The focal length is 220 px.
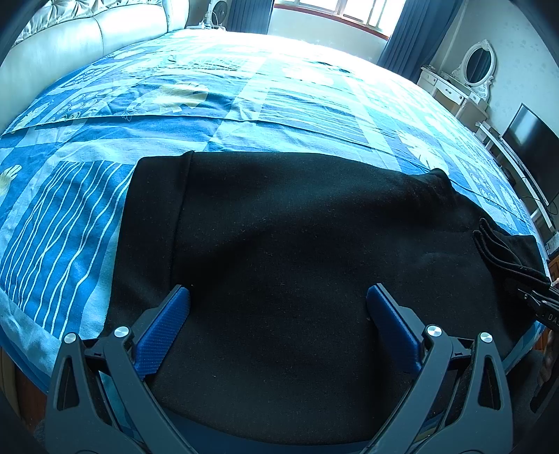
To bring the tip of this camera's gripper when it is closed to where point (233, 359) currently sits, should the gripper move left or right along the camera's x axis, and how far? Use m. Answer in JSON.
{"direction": "left", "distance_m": 0.021}

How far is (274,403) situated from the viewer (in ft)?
0.23

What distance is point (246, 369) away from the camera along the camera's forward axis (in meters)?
0.08

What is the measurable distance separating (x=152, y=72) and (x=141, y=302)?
0.49m

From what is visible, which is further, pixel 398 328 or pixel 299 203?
pixel 299 203

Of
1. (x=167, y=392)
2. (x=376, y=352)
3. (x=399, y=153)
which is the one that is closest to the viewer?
(x=167, y=392)

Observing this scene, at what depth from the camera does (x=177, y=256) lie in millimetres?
106

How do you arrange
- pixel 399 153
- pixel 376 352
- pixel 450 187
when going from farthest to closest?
pixel 399 153 → pixel 450 187 → pixel 376 352

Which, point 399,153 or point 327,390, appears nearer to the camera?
point 327,390

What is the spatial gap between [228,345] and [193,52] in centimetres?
73.9

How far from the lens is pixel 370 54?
2.03 m

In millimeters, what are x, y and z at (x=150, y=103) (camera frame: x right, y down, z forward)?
(-184, -176, 232)

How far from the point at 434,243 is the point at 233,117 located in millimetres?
247

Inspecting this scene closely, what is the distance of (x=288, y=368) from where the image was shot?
0.08 meters

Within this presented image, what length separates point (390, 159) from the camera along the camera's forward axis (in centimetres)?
23.9

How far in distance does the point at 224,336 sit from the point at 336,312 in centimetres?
5.7

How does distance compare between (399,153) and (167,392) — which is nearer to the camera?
(167,392)

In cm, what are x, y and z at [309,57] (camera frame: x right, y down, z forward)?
(11.0, -60.6, 59.4)

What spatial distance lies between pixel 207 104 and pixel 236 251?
0.23m

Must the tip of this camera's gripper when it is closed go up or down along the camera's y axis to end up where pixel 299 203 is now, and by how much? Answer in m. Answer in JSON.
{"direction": "up", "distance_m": 0.048}

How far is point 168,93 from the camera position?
10.00 inches

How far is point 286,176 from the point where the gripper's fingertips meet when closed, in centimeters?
6.7

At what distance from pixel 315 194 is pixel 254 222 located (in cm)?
4.3

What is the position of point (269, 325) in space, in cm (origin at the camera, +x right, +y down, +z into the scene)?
(-0.5, 4.7, 9.4)

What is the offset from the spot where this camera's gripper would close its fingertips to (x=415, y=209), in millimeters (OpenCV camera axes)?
(114, -48, 23)

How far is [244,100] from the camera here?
0.854ft

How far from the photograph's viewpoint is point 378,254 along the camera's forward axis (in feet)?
0.41
